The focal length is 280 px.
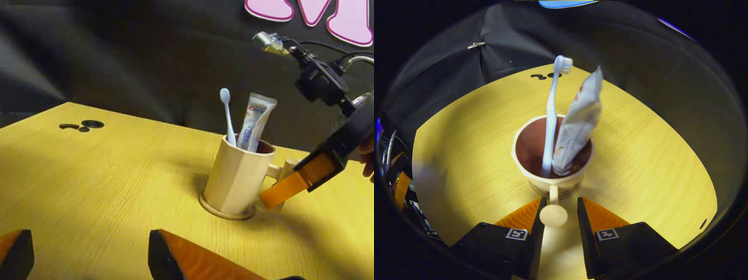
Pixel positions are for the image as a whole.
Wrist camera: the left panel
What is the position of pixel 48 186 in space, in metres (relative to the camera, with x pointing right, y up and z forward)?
(-0.187, -0.079, 0.338)

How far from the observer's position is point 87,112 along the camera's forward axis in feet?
2.278

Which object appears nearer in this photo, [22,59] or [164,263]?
[164,263]

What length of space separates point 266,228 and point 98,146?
352mm

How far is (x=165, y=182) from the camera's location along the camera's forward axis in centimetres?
44.2

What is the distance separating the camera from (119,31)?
600 millimetres

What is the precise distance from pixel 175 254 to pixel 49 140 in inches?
17.50

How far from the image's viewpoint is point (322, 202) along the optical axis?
0.480 m

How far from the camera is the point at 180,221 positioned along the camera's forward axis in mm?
346

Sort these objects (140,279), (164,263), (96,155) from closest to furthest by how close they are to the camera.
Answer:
1. (164,263)
2. (140,279)
3. (96,155)

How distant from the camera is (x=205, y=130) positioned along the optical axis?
76.3 cm

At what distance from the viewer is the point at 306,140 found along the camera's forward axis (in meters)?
0.706

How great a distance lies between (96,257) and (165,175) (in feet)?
0.770

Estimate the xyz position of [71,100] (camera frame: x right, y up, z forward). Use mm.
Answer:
(-331, 129, 731)

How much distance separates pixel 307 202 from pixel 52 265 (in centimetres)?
43.1

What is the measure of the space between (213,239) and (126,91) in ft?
1.732

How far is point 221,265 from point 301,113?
0.638 m

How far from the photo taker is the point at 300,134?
0.700 m

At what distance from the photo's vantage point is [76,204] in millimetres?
322

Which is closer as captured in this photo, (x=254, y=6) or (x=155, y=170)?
(x=155, y=170)

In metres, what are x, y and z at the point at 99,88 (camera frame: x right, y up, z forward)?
(-0.238, 0.162, 0.707)

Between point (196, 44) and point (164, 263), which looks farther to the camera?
point (196, 44)

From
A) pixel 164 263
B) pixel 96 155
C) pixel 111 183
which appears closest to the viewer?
pixel 164 263
